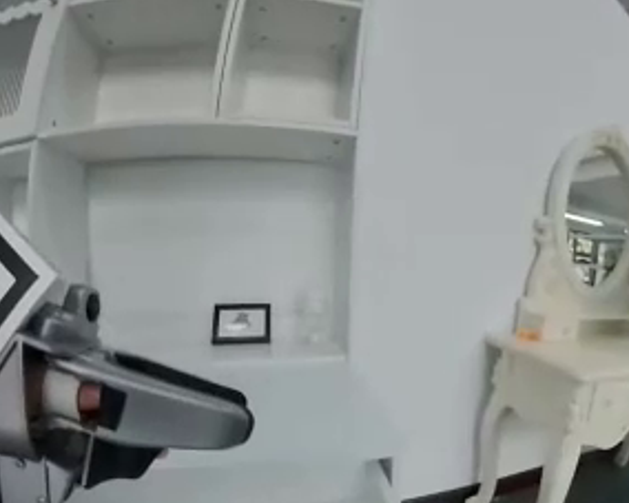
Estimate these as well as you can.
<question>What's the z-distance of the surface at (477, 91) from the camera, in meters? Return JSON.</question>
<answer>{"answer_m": 1.01}</answer>
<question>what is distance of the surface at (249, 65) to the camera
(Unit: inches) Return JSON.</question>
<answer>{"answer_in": 38}</answer>
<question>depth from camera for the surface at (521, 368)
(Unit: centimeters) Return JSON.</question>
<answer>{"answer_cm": 82}</answer>
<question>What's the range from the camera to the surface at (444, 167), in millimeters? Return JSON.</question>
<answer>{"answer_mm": 992}</answer>
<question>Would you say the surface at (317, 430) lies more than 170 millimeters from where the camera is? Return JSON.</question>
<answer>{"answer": true}</answer>
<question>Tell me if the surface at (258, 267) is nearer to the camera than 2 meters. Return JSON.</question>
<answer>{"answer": true}</answer>
